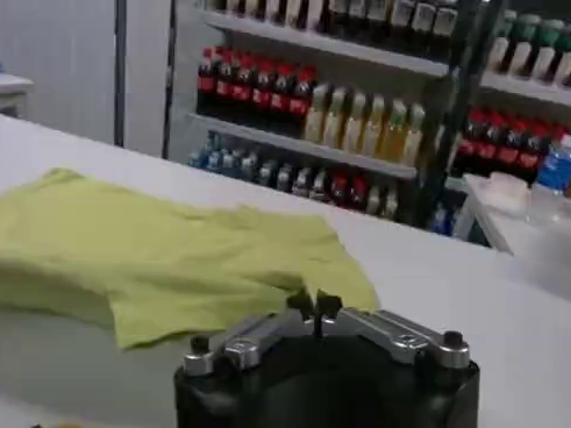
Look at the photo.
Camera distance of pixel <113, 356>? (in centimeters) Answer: Approximately 32.5 cm.
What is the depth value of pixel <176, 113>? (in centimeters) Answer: Approximately 146.4 cm.
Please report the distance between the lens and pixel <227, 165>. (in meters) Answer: Approximately 1.493 m.
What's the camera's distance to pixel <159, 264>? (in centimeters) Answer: Approximately 43.5 cm.
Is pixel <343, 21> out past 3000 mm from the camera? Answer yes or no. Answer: No.
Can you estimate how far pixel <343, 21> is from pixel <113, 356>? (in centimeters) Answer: Approximately 128.7 cm.
